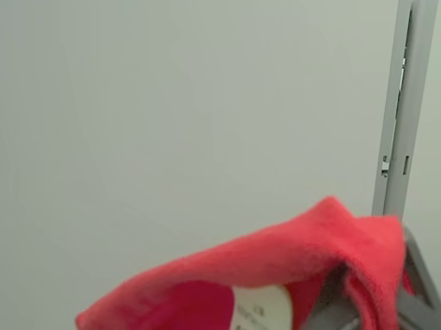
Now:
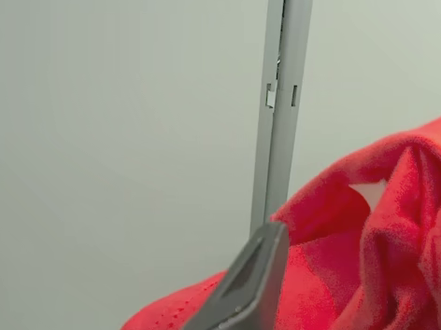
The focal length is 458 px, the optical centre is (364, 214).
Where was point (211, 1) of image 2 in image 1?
[340, 88]
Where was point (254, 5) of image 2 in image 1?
[375, 88]
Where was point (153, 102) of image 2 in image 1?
[289, 175]
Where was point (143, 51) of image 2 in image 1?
[284, 134]
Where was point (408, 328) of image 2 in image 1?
moved
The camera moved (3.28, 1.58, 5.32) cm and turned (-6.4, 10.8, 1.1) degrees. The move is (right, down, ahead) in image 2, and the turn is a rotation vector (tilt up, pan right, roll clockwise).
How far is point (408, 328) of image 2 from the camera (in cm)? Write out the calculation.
Match in image 1: it moved, so can't triangulate
Depth by eye ≈ 10.8 cm
